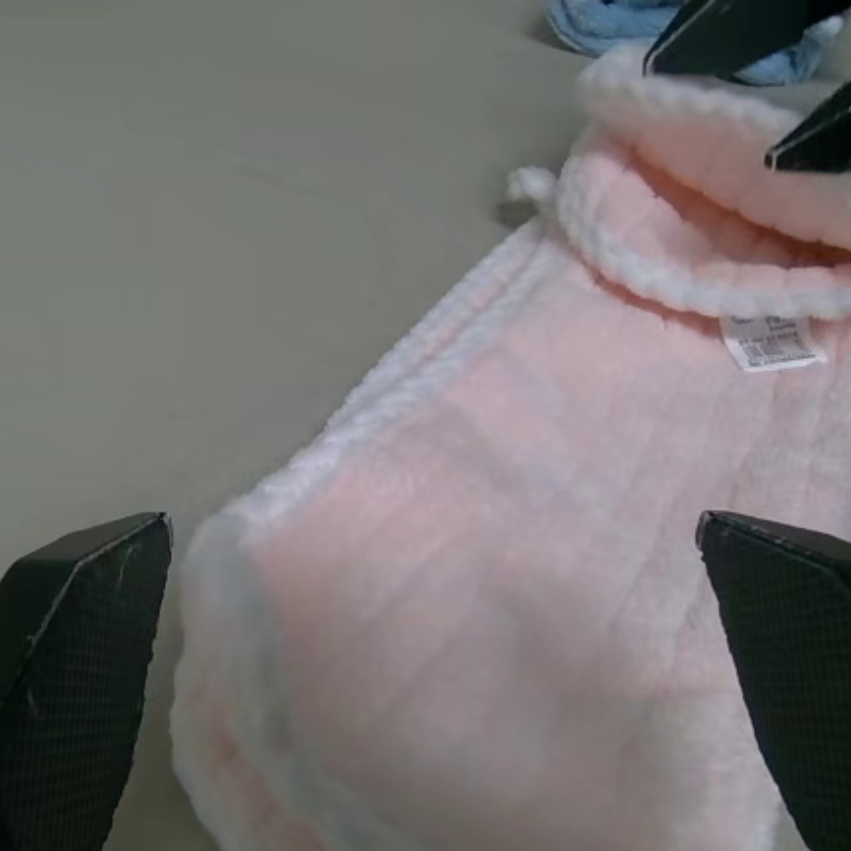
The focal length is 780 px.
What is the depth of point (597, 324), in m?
0.22
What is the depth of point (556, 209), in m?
0.25
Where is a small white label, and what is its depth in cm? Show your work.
Pixel: (771, 347)
Opposite edges: (725, 343), (810, 343)
Span in the image = 810 − 725 = 85 px
True span ≈ 2.5 cm
Distance = focal length × true span ÷ span in the image = 780 × 2.5 ÷ 85 = 22.9 cm
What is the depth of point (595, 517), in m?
0.17
